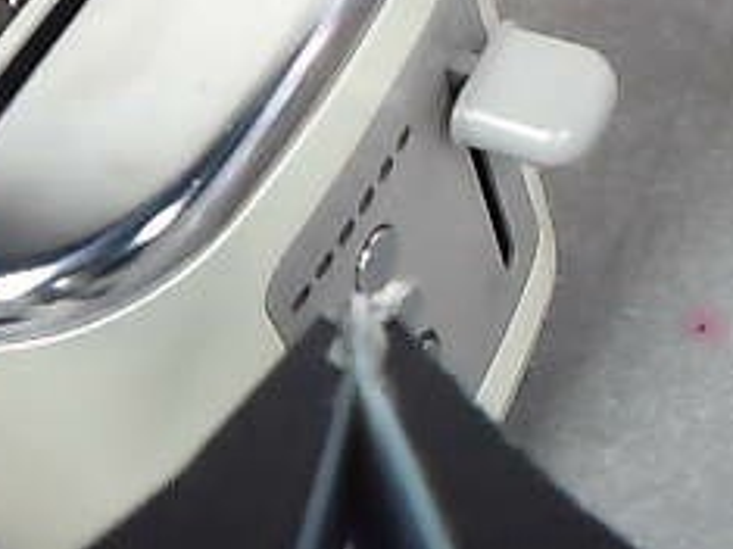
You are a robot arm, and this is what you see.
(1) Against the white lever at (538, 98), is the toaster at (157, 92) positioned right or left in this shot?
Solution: Left.
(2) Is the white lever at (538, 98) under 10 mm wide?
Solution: No.
